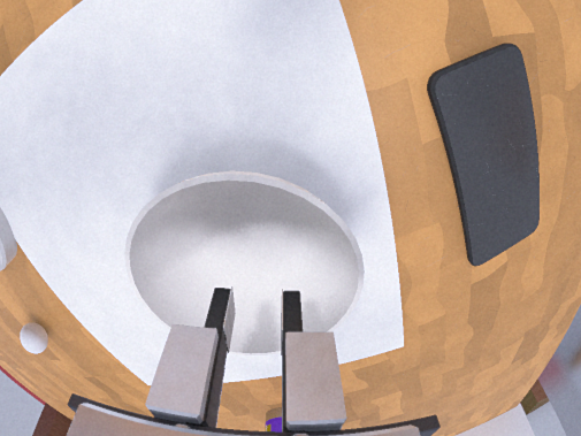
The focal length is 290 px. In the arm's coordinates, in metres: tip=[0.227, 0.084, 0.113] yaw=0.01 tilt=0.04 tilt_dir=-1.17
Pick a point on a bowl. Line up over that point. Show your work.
Bowl: pixel (243, 255)
Going straight down, the gripper lands at: (262, 239)
Error right in the picture ≈ -0.013 m
Error up in the picture ≈ -0.014 m
Picture right, in the arm's axes = (cos(yaw), sin(yaw)) = (cos(0.01), sin(0.01)) = (1.000, 0.010)
Picture up, in the arm's axes = (-sin(yaw), cos(yaw)) = (-0.010, 1.000)
Move = error right * picture right + error up * picture up = -0.013 * (1.000, 0.010) + (-0.014) * (-0.010, 1.000) = (-0.013, -0.014) m
Target = tip + move = (0.227, 0.084) + (-0.013, -0.014) = (0.214, 0.070) m
Distance to move = sqrt((-0.013)^2 + (-0.014)^2) = 0.019 m
Lined up already (within 0.02 m)? 0.019 < 0.02, so yes
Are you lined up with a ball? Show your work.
Ball: pixel (33, 337)
Going straight down, the gripper lands at: (262, 239)
Error right in the picture ≈ -0.279 m
Error up in the picture ≈ -0.148 m
Picture right, in the arm's axes = (cos(yaw), sin(yaw)) = (cos(0.01), sin(0.01)) = (1.000, 0.010)
Picture up, in the arm's axes = (-sin(yaw), cos(yaw)) = (-0.010, 1.000)
Move = error right * picture right + error up * picture up = -0.279 * (1.000, 0.010) + (-0.148) * (-0.010, 1.000) = (-0.278, -0.151) m
Target = tip + move = (0.227, 0.084) + (-0.278, -0.151) = (-0.051, -0.067) m
Distance to move = sqrt((-0.278)^2 + (-0.151)^2) = 0.316 m
Lined up (within 0.02 m)? 0.316 >= 0.02, so no
